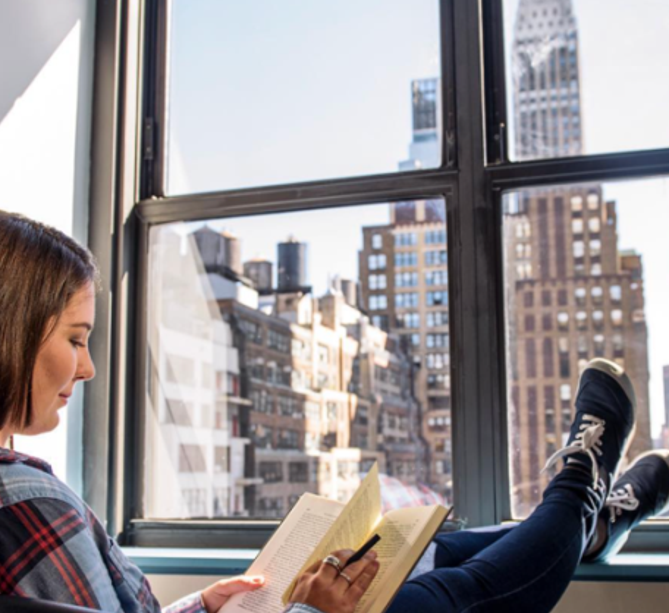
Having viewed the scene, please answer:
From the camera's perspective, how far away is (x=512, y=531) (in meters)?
1.33

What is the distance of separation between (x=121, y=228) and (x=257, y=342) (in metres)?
0.45

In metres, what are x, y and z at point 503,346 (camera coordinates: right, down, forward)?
(0.36, 0.09, 1.84)

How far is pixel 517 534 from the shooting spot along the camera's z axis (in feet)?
4.26

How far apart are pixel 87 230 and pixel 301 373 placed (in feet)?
2.09

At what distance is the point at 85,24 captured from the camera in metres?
2.17

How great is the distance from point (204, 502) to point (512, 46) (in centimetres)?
127

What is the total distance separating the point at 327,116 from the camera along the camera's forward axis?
6.89 ft

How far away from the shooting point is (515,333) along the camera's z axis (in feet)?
6.09

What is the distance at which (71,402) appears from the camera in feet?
6.59

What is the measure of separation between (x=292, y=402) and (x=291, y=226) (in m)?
0.42

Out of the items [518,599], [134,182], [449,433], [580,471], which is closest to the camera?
[518,599]

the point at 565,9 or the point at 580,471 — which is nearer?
the point at 580,471

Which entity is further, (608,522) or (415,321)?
(415,321)

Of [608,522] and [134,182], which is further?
[134,182]

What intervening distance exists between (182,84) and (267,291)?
0.61 metres

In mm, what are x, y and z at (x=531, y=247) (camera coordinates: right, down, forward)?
(428, -128, 1875)

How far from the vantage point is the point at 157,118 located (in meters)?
2.23

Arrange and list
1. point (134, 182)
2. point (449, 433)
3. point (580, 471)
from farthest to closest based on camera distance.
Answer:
point (134, 182)
point (449, 433)
point (580, 471)

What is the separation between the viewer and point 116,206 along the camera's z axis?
7.01 feet

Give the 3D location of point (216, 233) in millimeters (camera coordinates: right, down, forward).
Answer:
(-292, -179, 2144)

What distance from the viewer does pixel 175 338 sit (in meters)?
2.12

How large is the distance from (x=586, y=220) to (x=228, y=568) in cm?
106
